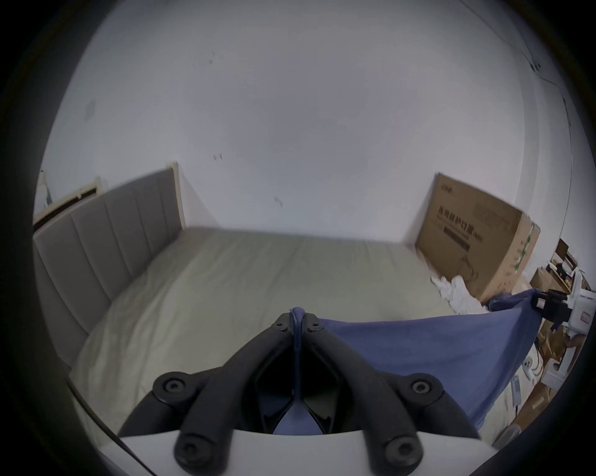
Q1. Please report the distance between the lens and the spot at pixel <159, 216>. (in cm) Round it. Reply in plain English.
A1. Along the camera's viewing axis, the spot at pixel <159, 216> is 68 centimeters out.

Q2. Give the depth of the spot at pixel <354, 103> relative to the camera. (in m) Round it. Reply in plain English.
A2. The estimated depth of the spot at pixel <354, 103> from the camera is 0.67 meters.

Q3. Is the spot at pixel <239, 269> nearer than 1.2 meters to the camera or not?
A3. yes

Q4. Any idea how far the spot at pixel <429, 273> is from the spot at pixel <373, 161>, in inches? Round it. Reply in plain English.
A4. The direct distance between the spot at pixel <429, 273> and the spot at pixel <373, 161> works out to 27 inches.

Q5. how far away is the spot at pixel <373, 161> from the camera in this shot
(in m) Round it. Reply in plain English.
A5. The range from the camera to the spot at pixel <373, 161> is 0.81 meters.

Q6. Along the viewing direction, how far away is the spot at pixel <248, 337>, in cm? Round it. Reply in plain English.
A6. The depth of the spot at pixel <248, 337> is 43 centimeters.

